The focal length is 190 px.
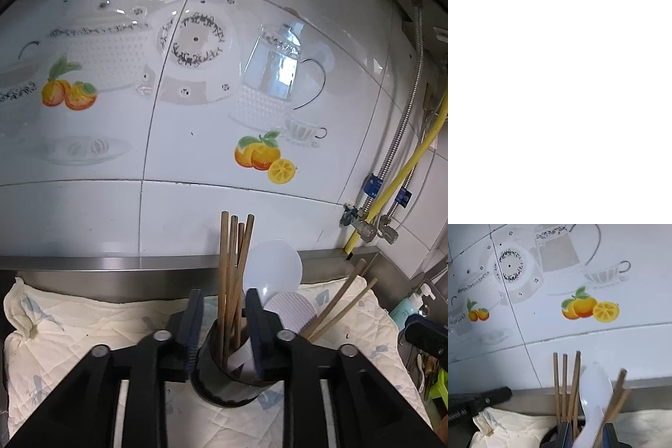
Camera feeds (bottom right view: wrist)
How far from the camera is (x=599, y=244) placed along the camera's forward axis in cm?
27.6

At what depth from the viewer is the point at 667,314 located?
27.8cm

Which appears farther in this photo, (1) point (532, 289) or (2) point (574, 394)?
(1) point (532, 289)

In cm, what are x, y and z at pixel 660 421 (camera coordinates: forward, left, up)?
(30.0, -19.7, -16.1)

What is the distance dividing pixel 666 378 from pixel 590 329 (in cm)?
17.5

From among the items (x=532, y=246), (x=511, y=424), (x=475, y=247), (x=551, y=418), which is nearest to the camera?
(x=532, y=246)

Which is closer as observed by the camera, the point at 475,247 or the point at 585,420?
the point at 585,420

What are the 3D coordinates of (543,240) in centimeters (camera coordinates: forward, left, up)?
(29.9, 3.3, 17.1)

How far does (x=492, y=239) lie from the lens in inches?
12.75

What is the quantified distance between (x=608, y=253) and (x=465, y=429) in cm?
55.5

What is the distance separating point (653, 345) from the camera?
1.000 feet

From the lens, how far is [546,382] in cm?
40.9

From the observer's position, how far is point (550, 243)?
299 mm

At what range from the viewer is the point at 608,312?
0.312 m

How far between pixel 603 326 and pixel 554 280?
12.0cm

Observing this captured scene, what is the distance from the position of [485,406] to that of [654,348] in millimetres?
288

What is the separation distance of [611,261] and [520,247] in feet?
0.539

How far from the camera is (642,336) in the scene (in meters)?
0.306

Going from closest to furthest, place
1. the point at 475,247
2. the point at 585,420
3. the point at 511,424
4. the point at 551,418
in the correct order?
the point at 585,420 < the point at 475,247 < the point at 551,418 < the point at 511,424

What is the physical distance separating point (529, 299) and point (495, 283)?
82mm

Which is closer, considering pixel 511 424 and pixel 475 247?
pixel 475 247

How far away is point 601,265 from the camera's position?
11.32 inches

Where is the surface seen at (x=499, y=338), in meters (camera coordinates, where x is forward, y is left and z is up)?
(0.403, 0.134, -0.001)
